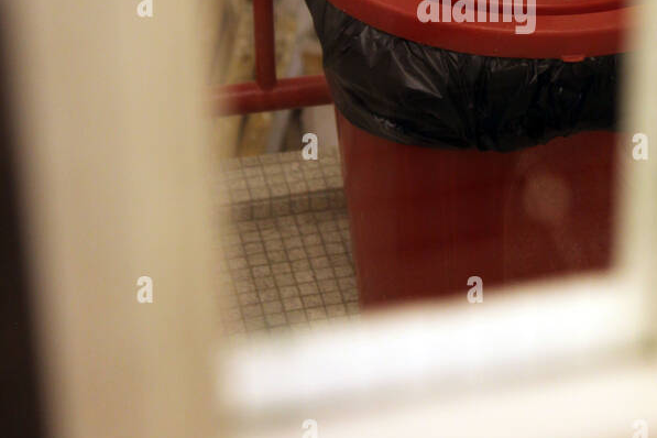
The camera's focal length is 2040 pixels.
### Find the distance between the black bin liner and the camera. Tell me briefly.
Depth: 7.8 ft.

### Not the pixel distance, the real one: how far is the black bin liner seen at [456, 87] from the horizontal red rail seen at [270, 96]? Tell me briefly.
Around 2.2 ft.

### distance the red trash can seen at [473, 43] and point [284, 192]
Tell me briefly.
Looks like 2.7 ft.

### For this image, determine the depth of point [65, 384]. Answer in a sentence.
I'd say 5.1 ft.

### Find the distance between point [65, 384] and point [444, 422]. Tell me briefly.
Just about 1.0 ft.

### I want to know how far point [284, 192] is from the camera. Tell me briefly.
Estimated at 10.2 ft.

